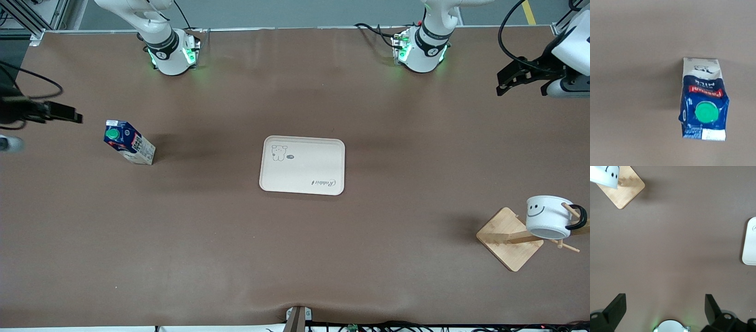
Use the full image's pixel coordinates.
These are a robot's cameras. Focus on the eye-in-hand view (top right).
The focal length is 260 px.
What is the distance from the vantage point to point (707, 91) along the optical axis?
43.5 centimetres

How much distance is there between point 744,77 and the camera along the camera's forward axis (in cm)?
58.4

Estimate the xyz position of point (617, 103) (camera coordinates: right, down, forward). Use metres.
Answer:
(-0.134, 0.050, 0.623)

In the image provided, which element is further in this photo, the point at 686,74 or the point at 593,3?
the point at 593,3

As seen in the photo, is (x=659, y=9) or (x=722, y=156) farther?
(x=722, y=156)

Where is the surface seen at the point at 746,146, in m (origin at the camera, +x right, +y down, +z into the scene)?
(0.183, 0.160, 0.654)

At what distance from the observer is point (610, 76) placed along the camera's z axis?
0.60 metres

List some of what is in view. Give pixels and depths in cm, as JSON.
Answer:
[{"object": "milk", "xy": [703, 100], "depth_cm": 41.7}]

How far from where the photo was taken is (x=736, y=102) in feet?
2.00

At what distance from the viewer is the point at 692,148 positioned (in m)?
0.66

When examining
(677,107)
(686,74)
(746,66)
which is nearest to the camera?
(686,74)

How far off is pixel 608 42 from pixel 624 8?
0.08 m

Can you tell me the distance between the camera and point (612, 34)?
559 millimetres

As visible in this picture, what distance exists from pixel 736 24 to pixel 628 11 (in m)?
0.23

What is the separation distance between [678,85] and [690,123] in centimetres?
19.5

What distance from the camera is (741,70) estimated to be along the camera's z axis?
0.58 metres

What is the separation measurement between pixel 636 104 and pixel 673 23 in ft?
0.70

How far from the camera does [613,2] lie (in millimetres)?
534
